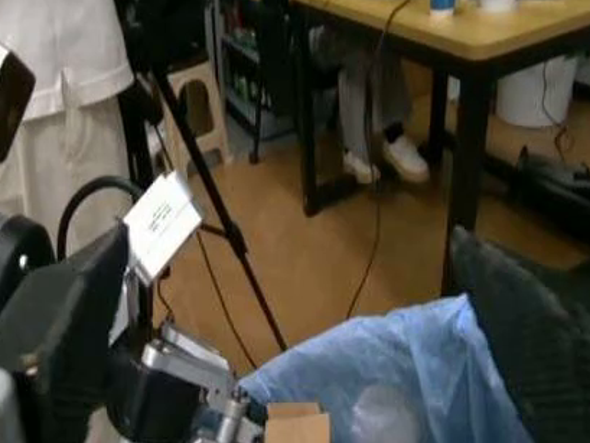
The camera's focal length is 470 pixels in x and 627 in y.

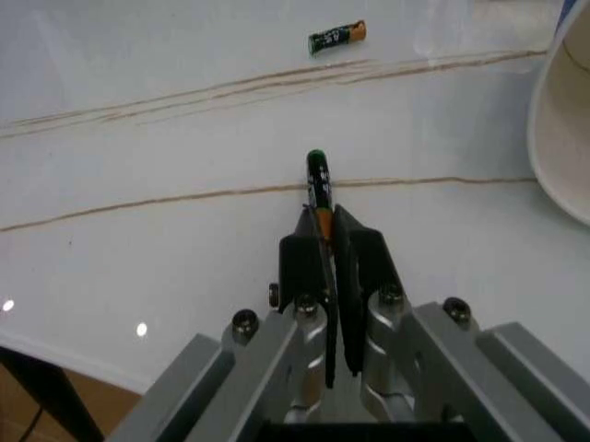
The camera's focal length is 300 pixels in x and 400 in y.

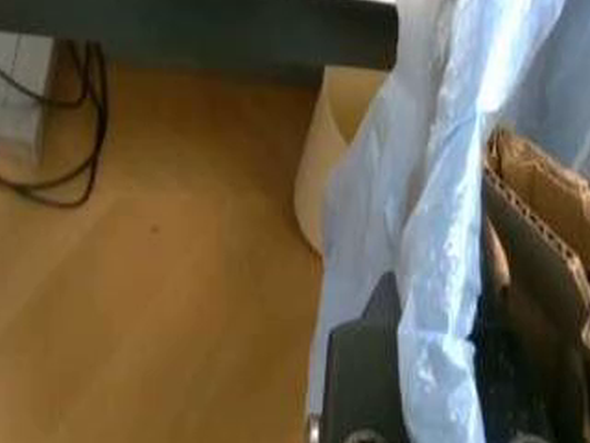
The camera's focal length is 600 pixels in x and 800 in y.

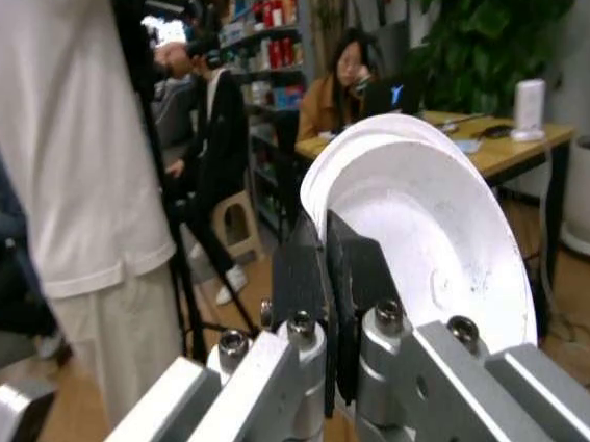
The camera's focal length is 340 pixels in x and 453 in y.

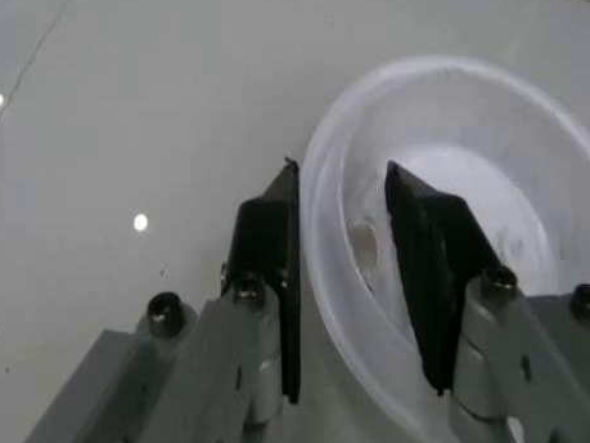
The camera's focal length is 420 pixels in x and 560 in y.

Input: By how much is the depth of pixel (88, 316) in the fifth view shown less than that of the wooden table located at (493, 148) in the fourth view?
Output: 3.9 ft
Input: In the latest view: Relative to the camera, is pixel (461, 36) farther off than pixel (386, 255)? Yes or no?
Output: Yes
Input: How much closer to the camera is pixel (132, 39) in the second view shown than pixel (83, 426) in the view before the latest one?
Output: 4.5 ft
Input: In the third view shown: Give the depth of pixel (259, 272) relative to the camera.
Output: Approximately 3.4 ft
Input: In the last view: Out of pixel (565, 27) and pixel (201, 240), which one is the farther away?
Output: Pixel (565, 27)
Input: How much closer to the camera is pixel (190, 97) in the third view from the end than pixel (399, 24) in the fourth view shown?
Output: 5.9 ft
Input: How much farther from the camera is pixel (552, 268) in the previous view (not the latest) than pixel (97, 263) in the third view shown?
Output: 1.8 ft
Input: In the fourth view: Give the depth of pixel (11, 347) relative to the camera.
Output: Approximately 7.3 ft
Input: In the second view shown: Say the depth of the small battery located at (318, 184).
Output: Approximately 0.5 ft
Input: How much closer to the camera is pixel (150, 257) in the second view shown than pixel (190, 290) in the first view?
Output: 5.5 ft
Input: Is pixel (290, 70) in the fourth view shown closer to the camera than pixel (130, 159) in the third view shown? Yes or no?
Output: No
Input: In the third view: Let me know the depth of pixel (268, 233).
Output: Approximately 3.5 ft
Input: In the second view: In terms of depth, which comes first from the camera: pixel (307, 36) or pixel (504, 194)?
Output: Pixel (504, 194)
